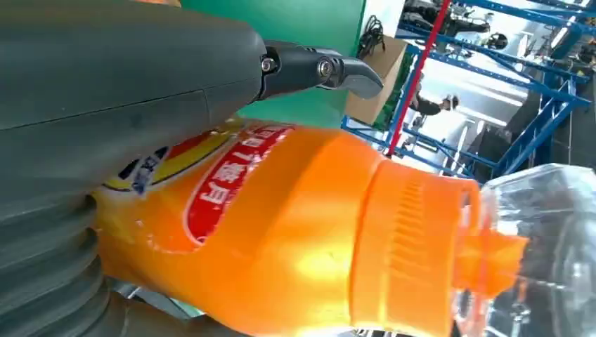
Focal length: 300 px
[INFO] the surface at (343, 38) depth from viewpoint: 735 millimeters
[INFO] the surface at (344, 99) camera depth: 1001 millimeters
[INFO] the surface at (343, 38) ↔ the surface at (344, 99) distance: 283 millimeters
